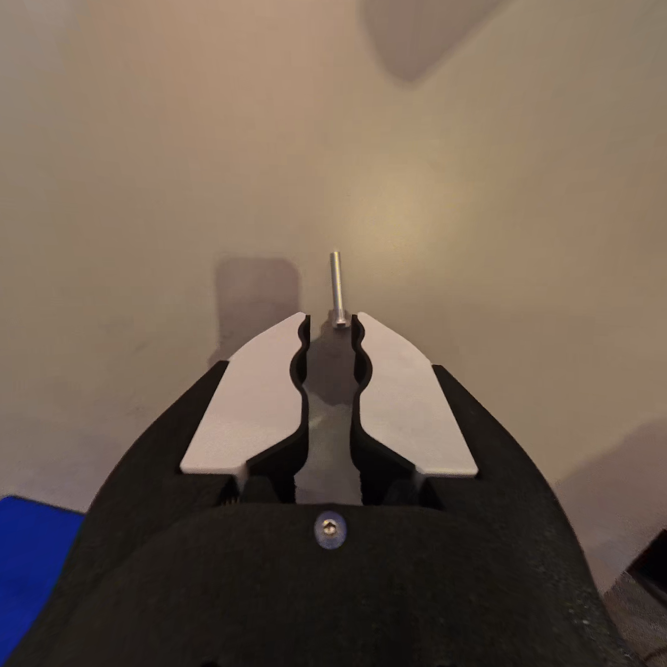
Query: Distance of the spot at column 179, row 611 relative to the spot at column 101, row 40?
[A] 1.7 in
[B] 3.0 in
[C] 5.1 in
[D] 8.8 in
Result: [D]
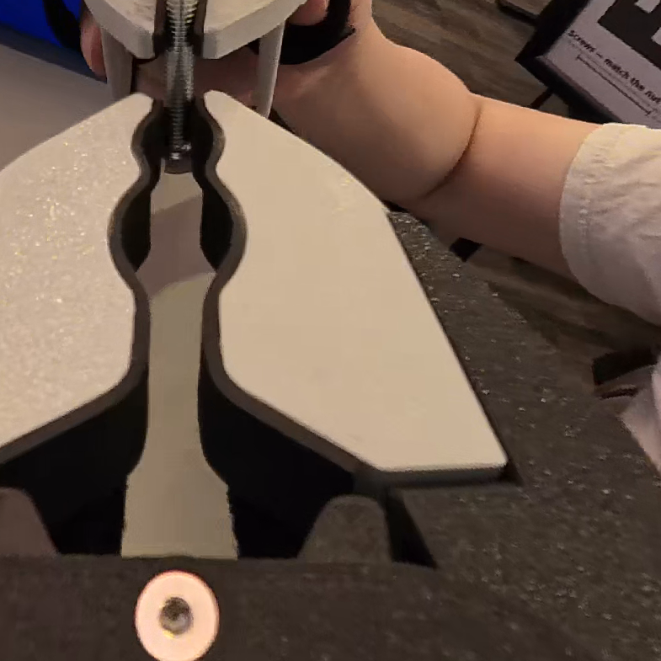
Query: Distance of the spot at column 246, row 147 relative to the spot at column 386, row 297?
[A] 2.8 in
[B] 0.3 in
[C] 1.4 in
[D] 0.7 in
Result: [C]
